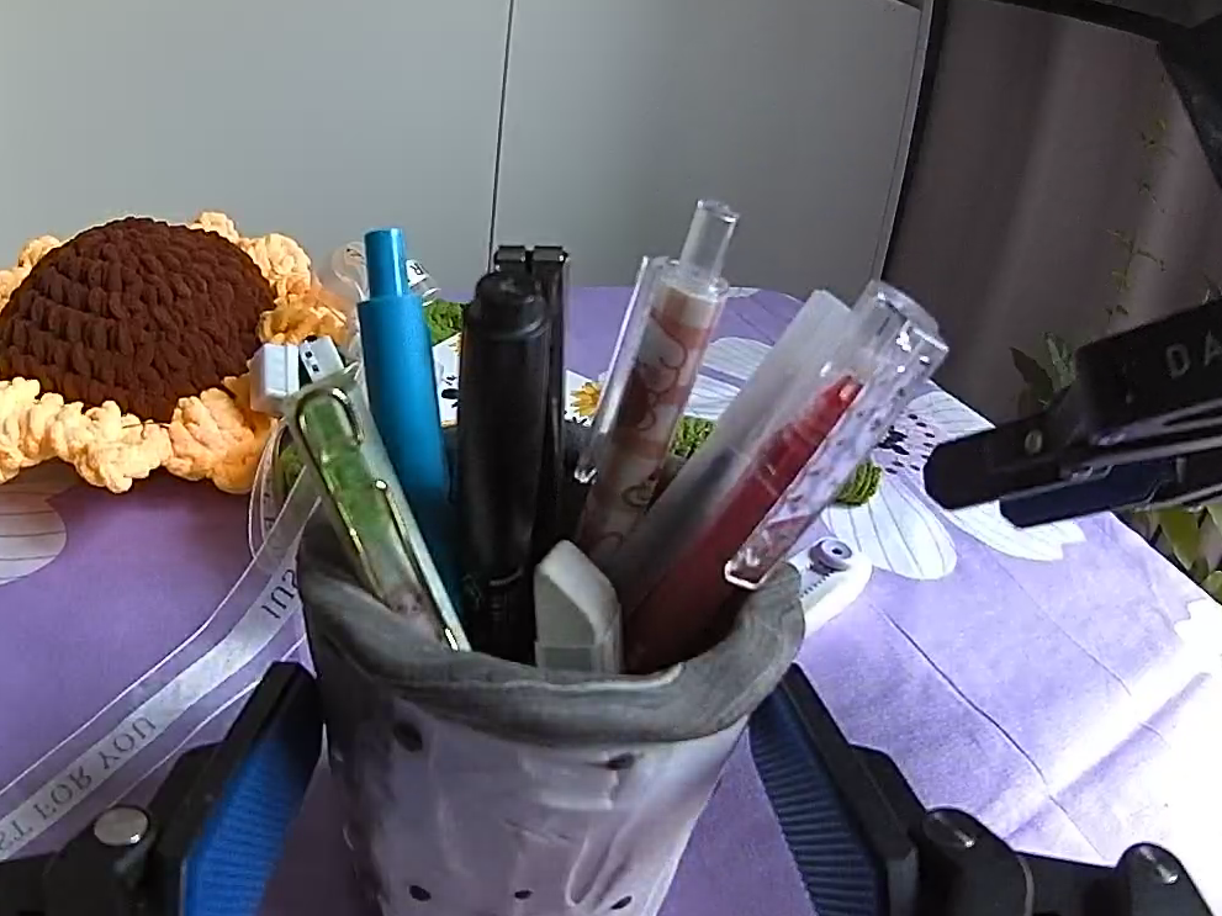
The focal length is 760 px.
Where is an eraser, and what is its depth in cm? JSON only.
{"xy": [576, 608], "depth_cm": 9.7}
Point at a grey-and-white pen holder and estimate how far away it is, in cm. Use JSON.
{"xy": [529, 824], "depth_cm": 9.0}
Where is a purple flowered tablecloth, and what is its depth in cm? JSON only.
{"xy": [973, 725], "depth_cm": 20.3}
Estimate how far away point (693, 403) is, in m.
0.37
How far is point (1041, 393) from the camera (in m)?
0.58
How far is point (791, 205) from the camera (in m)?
0.79
